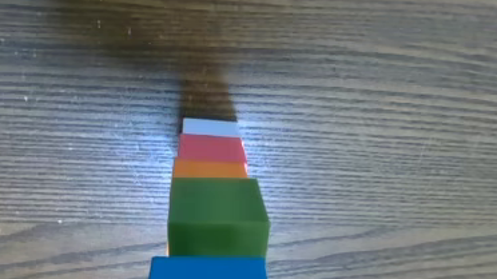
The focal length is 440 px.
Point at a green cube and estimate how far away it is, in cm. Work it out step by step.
Position in the image: (217, 211)
Edge pixels: (168, 216), (267, 217)
Span in pixels = sqrt((267 - 168)^2 + (217 - 216)^2) = 99 px
Physical span ≈ 2.6 cm
Depth = focal length * physical span / span in pixels = 440 * 2.6 / 99 = 11.6 cm
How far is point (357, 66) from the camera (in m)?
0.196
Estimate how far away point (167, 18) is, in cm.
18.5
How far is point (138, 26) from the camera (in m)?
0.186
